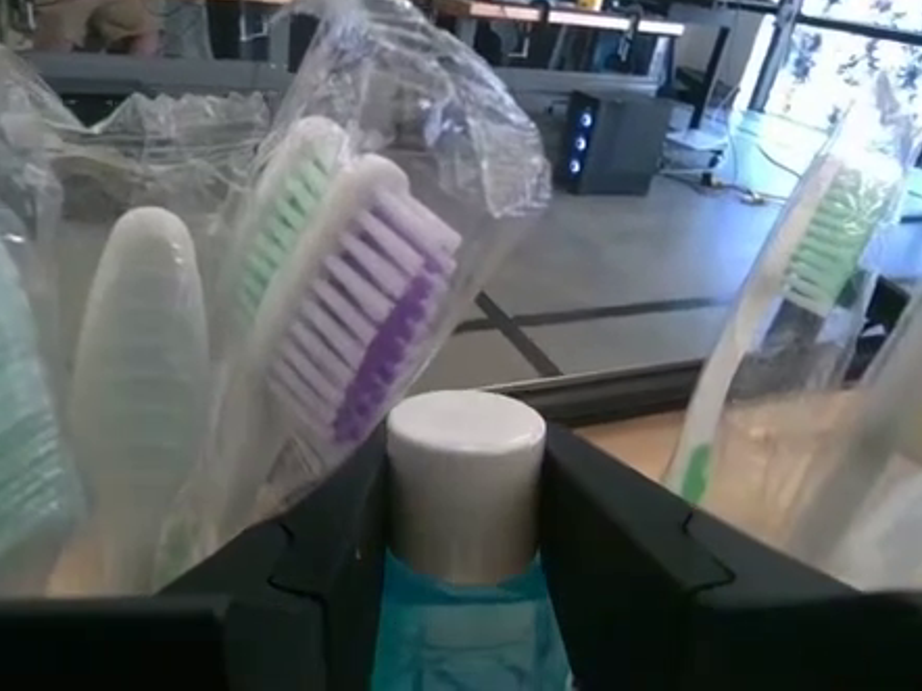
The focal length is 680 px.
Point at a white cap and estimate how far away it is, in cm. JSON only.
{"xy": [464, 433], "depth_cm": 9.1}
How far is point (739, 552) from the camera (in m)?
0.065
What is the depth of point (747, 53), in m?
4.275
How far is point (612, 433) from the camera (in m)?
0.313
